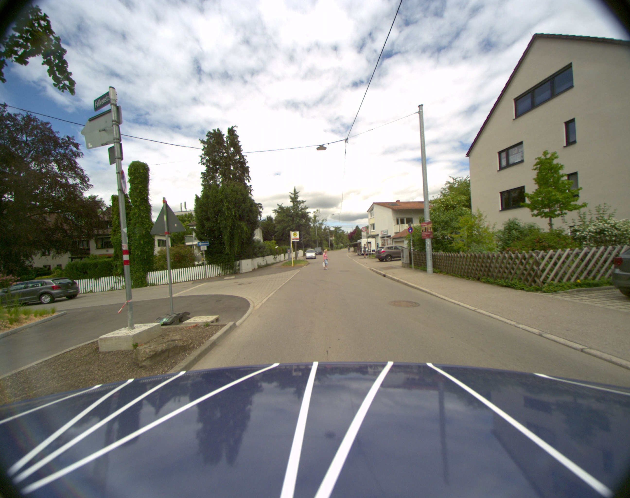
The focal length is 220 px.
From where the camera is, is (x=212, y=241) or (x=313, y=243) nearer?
(x=212, y=241)

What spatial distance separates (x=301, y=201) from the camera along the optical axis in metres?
24.7

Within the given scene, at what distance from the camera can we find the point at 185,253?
21904mm

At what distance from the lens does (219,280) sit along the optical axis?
54.0ft

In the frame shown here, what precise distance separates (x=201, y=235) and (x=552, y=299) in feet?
63.4

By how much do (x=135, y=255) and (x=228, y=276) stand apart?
21.4 feet

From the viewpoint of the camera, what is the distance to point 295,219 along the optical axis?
77.9 feet

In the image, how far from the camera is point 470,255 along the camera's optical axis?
9.31 metres

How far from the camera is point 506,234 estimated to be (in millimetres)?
8169

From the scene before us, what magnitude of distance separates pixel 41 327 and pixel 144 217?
10897mm

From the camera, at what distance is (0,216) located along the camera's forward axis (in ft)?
72.1

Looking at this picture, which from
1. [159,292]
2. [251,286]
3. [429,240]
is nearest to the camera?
[429,240]

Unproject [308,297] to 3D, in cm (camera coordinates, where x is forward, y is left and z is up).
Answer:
(806, 29, -169)

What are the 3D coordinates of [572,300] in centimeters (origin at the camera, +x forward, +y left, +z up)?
(562, -652, -126)

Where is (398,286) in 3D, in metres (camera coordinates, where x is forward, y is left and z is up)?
(10.33, -3.85, -1.61)

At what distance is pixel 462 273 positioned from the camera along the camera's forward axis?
919 cm

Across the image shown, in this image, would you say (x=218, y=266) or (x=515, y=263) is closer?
(x=515, y=263)

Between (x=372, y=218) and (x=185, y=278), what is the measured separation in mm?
36600

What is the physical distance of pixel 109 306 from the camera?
411 inches

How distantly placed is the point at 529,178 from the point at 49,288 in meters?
29.1

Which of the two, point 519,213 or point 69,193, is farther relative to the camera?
point 69,193

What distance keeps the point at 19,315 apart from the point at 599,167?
2359cm

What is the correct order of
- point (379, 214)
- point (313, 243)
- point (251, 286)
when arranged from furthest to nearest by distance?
point (313, 243) > point (379, 214) > point (251, 286)
